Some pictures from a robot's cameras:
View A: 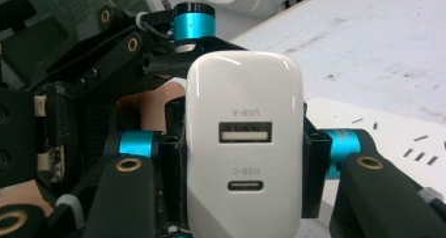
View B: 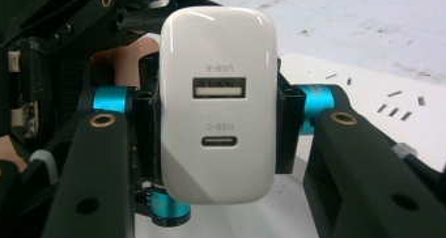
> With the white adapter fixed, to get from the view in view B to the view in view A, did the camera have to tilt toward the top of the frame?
Yes
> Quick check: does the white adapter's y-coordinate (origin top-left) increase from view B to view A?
Yes
